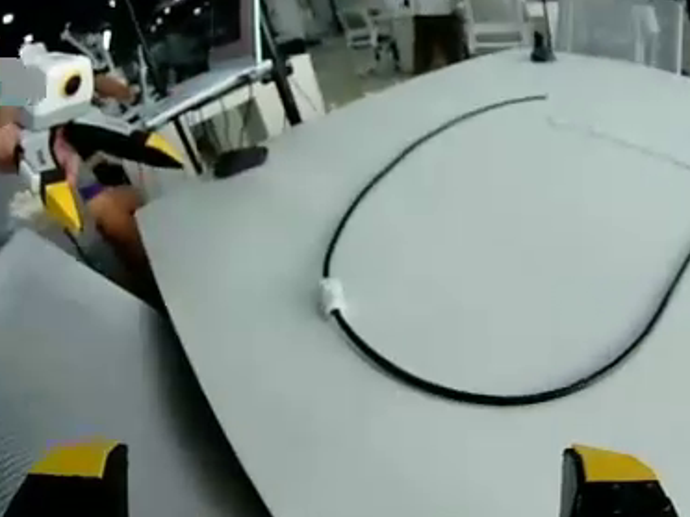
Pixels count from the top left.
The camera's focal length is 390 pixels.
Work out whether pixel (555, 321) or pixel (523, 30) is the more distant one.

Pixel (523, 30)

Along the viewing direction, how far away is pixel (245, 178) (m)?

0.610 m

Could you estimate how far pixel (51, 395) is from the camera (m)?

0.199 m

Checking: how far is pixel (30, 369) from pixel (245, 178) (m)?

0.462 m

